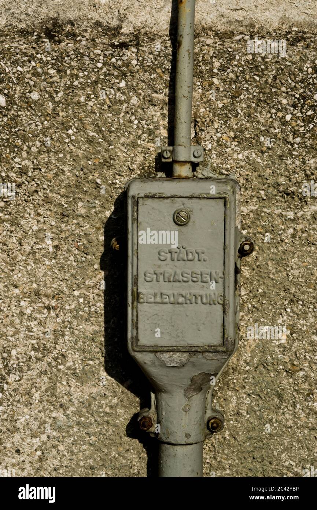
Query: How far is the point at (195, 107) from me, looking through this camera in inches?
Result: 39.3 in from the camera.
Query: Give me the depth of the point at (294, 410). [inches]
Result: The point at (294, 410) sits about 39.7 in away.
Query: how far away is the metal junction box at (183, 301) from the camera in this shot
[inches]
Result: It's roughly 36.1 in from the lens.
Query: Compute the depth of the point at (211, 315) in camera coordinates. [inches]
Result: The camera is 36.1 in from the point at (211, 315).
Query: what is distance of the point at (292, 336) to the camera
[inches]
Result: Maybe 39.7 in.
